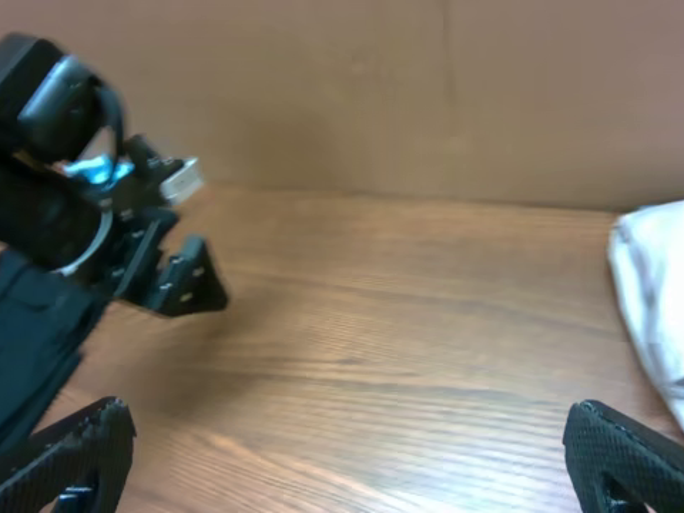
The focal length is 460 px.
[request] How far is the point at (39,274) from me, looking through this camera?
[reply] 719 millimeters.
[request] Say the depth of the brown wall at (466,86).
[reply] 476 millimeters.
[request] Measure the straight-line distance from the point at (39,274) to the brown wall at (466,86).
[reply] 678 millimeters.
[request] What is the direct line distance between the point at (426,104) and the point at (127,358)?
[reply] 492 millimeters.
